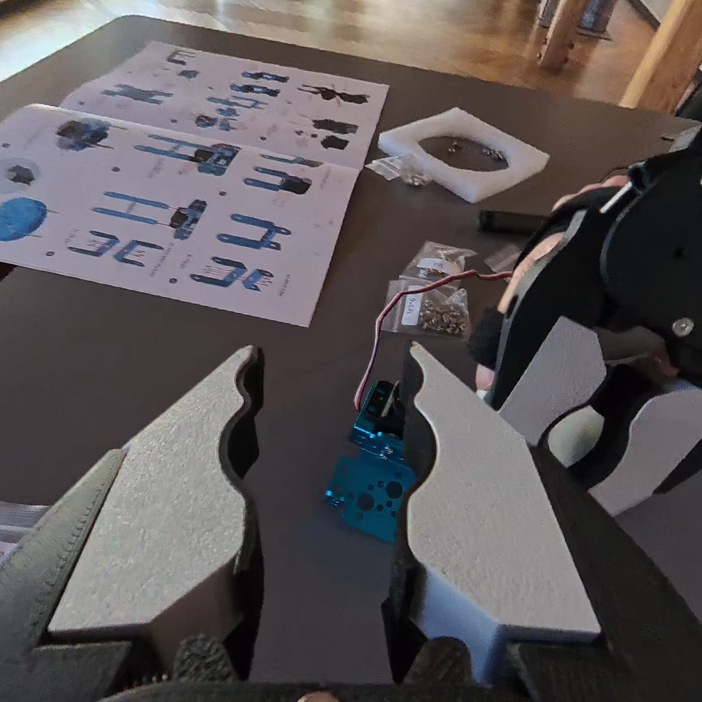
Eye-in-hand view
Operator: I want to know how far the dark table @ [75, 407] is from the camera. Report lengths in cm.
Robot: 23.6 cm or so.
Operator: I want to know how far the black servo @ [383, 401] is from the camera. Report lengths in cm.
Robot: 21.0 cm or so.
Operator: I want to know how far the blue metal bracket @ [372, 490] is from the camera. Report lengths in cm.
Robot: 21.6 cm or so.
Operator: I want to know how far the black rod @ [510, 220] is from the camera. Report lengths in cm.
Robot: 39.3 cm or so.
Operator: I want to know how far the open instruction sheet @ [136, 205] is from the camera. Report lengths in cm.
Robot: 35.5 cm or so.
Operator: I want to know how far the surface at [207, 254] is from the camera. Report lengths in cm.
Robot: 33.3 cm or so.
